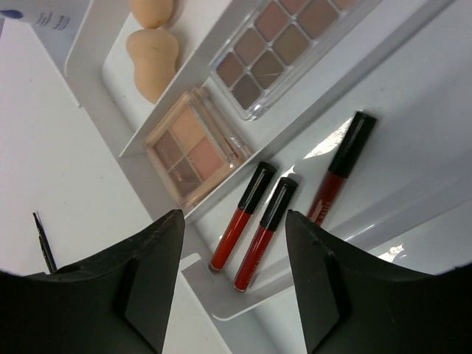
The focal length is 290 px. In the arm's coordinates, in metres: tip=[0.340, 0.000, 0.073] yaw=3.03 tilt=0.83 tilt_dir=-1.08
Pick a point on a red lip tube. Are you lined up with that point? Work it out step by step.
Red lip tube: at (259, 182)
Spot straight below the gripper: (278, 192)
Offset right in the picture ≈ -0.015 m
Offset up in the picture ≈ 0.005 m
Picture right, in the arm's axes = (cos(yaw), sin(yaw)) = (cos(3.03), sin(3.03)) = (-0.994, 0.111)
Picture up, in the arm's axes = (-sin(yaw), cos(yaw)) = (-0.111, -0.994)
Move = offset right * picture right + offset up * picture up = -0.015 * (-0.994, 0.111) + 0.005 * (-0.111, -0.994) = (0.014, -0.007) m
Target = tip + move = (0.340, 0.000) + (0.014, -0.007) = (0.354, -0.007) m
Distance to move = sqrt(0.014^2 + (-0.007)^2) = 0.016 m
Lined up (within 0.02 m)? 0.016 < 0.02, so yes
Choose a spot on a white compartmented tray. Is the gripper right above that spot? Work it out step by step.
White compartmented tray: at (99, 66)
Spot straight below the gripper: (278, 192)
Offset right in the picture ≈ -0.195 m
Offset up in the picture ≈ 0.100 m
Picture right, in the arm's axes = (cos(yaw), sin(yaw)) = (cos(3.03), sin(3.03)) = (-0.994, 0.111)
Picture up, in the arm's axes = (-sin(yaw), cos(yaw)) = (-0.111, -0.994)
Move = offset right * picture right + offset up * picture up = -0.195 * (-0.994, 0.111) + 0.100 * (-0.111, -0.994) = (0.183, -0.121) m
Target = tip + move = (0.340, 0.000) + (0.183, -0.121) = (0.523, -0.121) m
Distance to move = sqrt(0.183^2 + (-0.121)^2) = 0.219 m
Lined up (within 0.02 m)? 0.219 >= 0.02, so no
